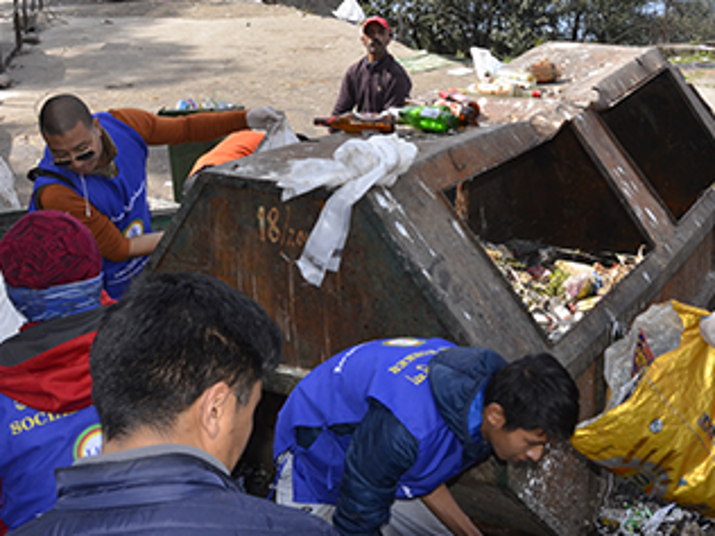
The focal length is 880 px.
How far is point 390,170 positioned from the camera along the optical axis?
2.68 m

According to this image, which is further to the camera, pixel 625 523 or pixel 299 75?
pixel 299 75

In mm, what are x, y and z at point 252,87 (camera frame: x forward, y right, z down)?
(10727, -1226, -2158)

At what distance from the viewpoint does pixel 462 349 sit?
83.5 inches

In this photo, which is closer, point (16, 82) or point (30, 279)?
point (30, 279)

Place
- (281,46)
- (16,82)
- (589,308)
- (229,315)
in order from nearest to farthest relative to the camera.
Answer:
(229,315) < (589,308) < (16,82) < (281,46)

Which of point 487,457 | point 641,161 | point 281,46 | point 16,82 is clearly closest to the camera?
point 487,457

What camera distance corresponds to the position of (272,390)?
116 inches

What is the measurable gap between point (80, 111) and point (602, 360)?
2085mm

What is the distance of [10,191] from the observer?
4852 mm

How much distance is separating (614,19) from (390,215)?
16.4 meters

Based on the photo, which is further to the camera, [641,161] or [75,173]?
[641,161]

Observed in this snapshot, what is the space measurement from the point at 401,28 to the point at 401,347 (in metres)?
17.3

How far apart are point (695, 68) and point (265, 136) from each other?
42.2ft

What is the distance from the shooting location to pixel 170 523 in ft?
3.88

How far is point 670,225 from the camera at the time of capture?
12.2ft

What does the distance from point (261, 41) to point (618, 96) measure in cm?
1004

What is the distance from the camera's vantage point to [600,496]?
9.76 feet

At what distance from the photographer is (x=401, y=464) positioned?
6.68ft

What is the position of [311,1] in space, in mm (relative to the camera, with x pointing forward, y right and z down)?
(19418, -981, -5824)

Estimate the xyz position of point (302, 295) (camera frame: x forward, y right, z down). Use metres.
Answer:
(2.80, -0.17, 0.08)

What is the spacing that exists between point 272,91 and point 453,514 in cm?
848

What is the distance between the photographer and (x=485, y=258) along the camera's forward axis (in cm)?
281
